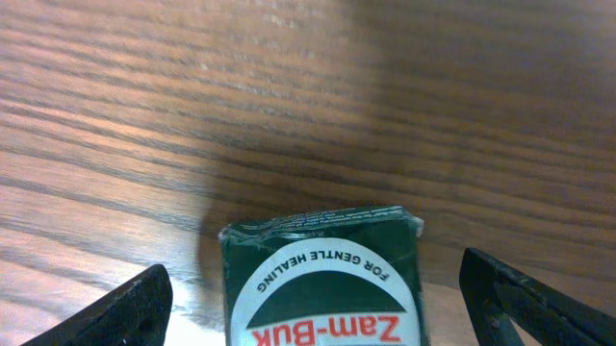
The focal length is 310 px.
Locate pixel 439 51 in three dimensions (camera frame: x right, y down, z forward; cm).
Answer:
(5.2, -4.6, 12.0)

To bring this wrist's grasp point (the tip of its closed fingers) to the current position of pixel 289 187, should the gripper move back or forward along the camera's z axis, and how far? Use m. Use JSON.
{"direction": "forward", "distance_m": 0.021}

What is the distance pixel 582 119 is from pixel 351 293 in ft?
0.374

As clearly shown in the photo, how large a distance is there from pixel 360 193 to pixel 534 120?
0.074 m

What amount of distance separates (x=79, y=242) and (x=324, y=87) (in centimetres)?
10.7

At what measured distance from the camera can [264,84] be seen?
0.117 m

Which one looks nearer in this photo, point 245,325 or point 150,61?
point 245,325

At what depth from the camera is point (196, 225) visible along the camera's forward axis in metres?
0.115

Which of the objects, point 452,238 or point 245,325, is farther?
point 452,238

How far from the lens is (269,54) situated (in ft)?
0.387

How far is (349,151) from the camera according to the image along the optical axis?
117 millimetres

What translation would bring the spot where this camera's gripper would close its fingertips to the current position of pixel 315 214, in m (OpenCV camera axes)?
(0.004, -0.019, 0.020)

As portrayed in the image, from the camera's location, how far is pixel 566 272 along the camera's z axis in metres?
0.117

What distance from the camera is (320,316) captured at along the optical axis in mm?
87

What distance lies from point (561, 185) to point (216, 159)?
0.433ft

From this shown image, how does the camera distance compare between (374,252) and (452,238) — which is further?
(452,238)

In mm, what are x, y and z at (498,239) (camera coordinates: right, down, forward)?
(73, 26, 117)

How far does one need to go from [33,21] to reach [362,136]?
0.131 meters

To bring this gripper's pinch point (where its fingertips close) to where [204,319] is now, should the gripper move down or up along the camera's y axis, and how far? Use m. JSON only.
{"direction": "down", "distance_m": 0.019}

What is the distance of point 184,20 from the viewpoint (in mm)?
117

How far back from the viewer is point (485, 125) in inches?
4.68

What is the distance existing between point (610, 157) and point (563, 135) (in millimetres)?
20

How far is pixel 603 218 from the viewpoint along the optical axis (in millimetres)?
119

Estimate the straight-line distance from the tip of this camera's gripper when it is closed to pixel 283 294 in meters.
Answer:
0.008

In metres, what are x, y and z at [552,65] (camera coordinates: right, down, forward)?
(0.097, -0.041, 0.121)
